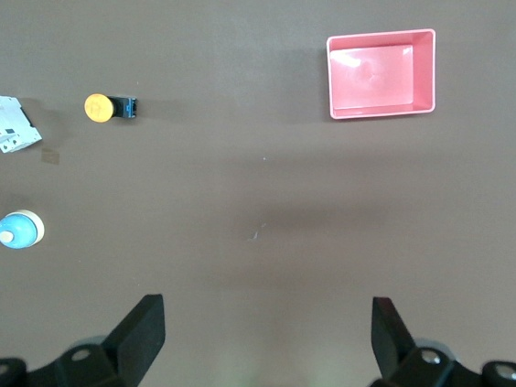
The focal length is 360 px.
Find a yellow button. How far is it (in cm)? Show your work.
Position in the image: (98, 104)
Opposite edges: (84, 108), (113, 108)
Size in pixels = 113 - 84 = 29 px
True size ~ 4.1 cm
Distance from the camera = focal length * true size / size in pixels = 360 * 4.1 / 29 = 50.9 cm
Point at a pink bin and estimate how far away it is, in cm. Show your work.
Position in the image: (381, 70)
Opposite edges: (329, 77), (434, 70)
Size in pixels = sqrt((434 - 329)**2 + (77 - 70)**2) = 105 px
True size ~ 15.2 cm
Distance from the camera = focal length * true size / size in pixels = 360 * 15.2 / 105 = 52.1 cm
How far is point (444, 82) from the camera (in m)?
0.545
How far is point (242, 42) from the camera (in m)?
0.535
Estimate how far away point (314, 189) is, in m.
0.586
